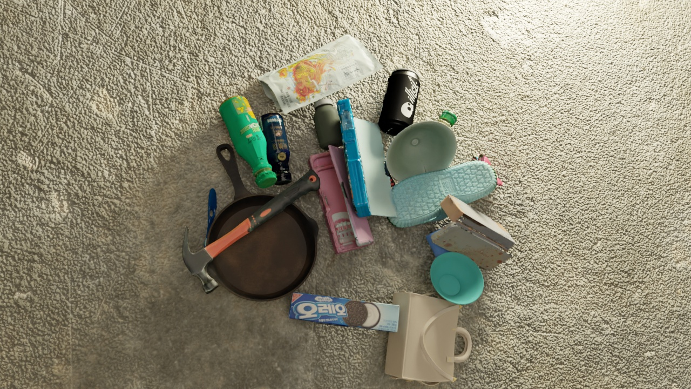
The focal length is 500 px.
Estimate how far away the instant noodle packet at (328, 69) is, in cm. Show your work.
Opposite edges: (268, 97), (368, 49)
Real span parallel to the image plane: about 25.9 cm
Span in pixels = sqrt((368 - 268)^2 + (97 - 49)^2) = 111 px
Depth = focal length * real span / span in pixels = 500 * 25.9 / 111 = 116.7 cm
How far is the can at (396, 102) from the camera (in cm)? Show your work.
Opposite edges: (408, 69), (392, 135)
Real span parallel to the image plane: about 16.3 cm
Span in pixels = sqrt((408 - 392)^2 + (135 - 69)^2) = 68 px
Depth = focal length * real span / span in pixels = 500 * 16.3 / 68 = 119.9 cm
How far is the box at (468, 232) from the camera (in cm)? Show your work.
Opposite edges: (441, 206), (514, 244)
Real span parallel to the image plane: about 18.8 cm
Span in pixels = sqrt((514 - 441)^2 + (244 - 206)^2) = 82 px
Depth = focal length * real span / span in pixels = 500 * 18.8 / 82 = 114.6 cm
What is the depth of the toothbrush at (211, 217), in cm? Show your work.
Opposite edges: (212, 188), (206, 245)
Real span parallel to the image plane: about 12.3 cm
Span in pixels = sqrt((212 - 206)^2 + (245 - 188)^2) = 57 px
Depth = focal length * real span / span in pixels = 500 * 12.3 / 57 = 107.9 cm
